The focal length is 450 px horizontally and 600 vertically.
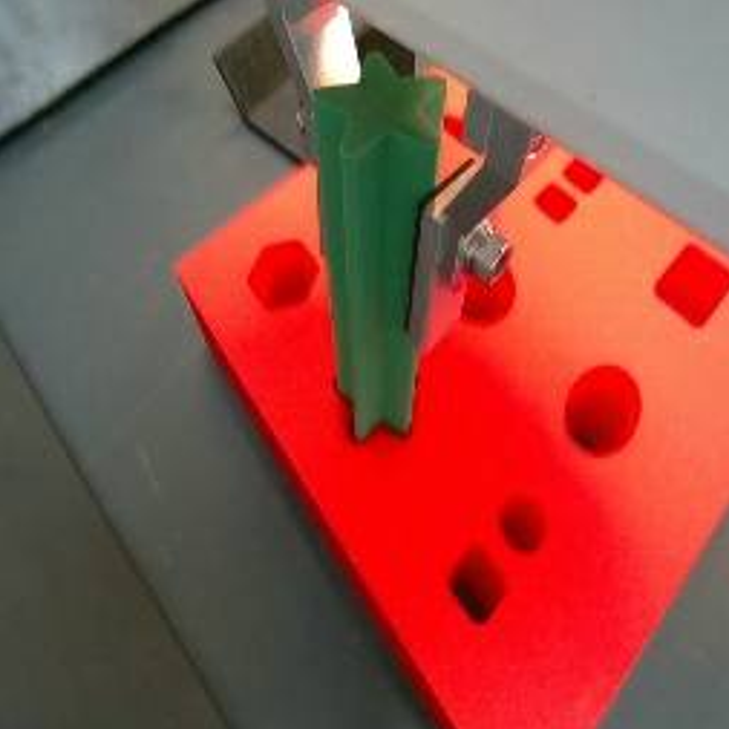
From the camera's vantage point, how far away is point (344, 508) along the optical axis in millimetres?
176

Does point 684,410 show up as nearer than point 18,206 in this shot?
Yes

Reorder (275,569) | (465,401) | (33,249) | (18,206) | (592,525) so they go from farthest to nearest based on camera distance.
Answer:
(18,206) → (33,249) → (275,569) → (465,401) → (592,525)

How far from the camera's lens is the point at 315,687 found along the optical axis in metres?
0.20

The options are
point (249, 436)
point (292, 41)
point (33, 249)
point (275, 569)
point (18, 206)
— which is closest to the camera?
point (292, 41)

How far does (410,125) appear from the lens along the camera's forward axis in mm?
111

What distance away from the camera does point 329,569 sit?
0.22m

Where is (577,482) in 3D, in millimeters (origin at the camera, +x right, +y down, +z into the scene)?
(83, 35, 176)

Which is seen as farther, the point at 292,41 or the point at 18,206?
the point at 18,206

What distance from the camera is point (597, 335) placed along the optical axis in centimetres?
20.3

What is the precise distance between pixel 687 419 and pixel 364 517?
0.445 feet

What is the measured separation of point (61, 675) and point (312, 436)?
0.11 m

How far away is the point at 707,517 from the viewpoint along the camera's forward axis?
0.554ft

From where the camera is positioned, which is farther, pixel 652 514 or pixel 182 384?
pixel 182 384

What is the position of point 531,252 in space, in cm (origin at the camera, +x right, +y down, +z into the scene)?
(8.3, -4.2, 22.4)

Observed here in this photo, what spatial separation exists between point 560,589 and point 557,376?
0.07 metres

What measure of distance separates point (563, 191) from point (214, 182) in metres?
0.24

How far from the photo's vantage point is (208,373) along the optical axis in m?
0.27

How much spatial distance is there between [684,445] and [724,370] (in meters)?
0.04

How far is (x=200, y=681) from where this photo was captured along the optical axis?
193 millimetres

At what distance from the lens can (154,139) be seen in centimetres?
36.3

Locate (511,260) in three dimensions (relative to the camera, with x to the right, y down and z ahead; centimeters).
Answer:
(7.2, -3.8, 22.3)

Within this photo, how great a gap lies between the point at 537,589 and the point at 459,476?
0.133ft
